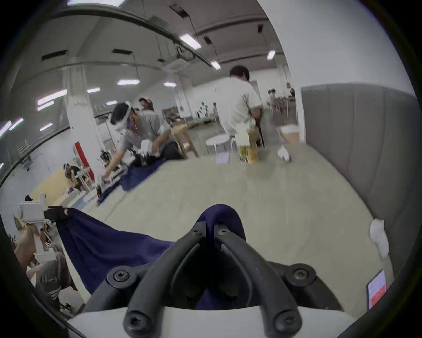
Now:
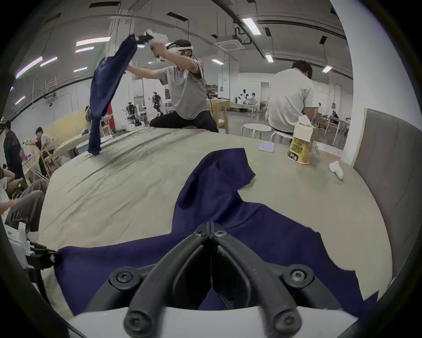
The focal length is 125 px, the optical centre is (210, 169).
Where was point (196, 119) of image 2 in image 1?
[163, 154]
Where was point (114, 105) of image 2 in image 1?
[88, 157]
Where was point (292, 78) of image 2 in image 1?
[231, 88]
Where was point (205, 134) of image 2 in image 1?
[172, 165]
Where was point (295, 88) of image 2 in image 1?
[236, 96]
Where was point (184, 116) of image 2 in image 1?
[152, 154]
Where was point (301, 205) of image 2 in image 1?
[246, 197]
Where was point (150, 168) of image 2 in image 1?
[143, 207]
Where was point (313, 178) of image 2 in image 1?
[260, 171]
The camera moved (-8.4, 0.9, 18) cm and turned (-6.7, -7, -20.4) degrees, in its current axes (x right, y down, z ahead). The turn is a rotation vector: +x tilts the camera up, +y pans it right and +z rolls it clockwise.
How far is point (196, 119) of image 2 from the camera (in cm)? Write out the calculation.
Match in image 1: (163, 154)
Lens distortion: small
Corrected for the turn = (163, 154) rotated by (6.7, 7, 20.4) degrees = (189, 127)
Parallax in y = 127 - 119 = 8 px, too small to triangulate
Estimated depth ≈ 106.3 cm
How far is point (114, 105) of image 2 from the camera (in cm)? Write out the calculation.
Match in image 1: (88, 157)
Lens distortion: too large to triangulate
Estimated depth ≈ 301.9 cm
